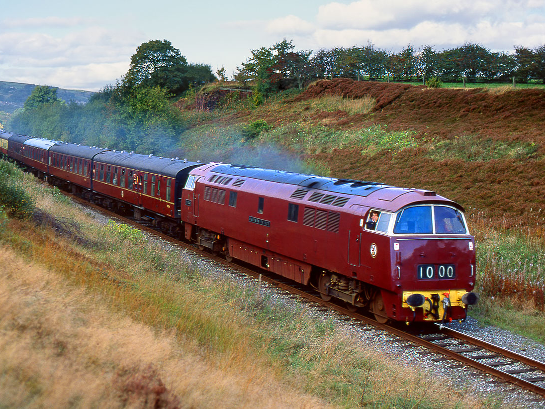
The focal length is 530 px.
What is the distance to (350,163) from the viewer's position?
32499 mm

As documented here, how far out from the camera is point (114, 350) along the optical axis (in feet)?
18.8

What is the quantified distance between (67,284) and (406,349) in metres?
6.47

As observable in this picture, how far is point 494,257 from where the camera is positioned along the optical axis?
596 inches

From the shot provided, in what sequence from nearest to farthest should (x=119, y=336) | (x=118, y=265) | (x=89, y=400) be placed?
(x=89, y=400), (x=119, y=336), (x=118, y=265)

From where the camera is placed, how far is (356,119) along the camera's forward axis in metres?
41.7

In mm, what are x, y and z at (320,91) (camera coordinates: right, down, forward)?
(4819, -11211, 52408)

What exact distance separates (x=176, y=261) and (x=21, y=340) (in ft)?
34.3

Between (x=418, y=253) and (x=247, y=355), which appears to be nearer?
(x=247, y=355)

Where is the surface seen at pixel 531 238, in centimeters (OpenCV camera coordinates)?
(874, 113, 1788)

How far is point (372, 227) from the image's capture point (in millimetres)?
11345

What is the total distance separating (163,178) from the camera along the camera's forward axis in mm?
22186

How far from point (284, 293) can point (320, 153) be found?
916 inches

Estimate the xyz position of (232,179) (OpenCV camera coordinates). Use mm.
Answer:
(-1325, -841, 17573)

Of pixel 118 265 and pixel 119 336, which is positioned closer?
pixel 119 336

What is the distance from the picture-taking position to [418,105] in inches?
1552

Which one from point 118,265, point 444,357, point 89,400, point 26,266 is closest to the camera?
point 89,400

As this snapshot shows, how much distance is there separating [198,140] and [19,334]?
44.8 m

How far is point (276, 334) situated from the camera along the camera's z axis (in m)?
9.67

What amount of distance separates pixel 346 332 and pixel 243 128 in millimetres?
37715

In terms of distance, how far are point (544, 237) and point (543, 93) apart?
18018mm

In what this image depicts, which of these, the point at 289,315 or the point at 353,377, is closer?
the point at 353,377

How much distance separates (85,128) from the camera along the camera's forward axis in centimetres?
5962
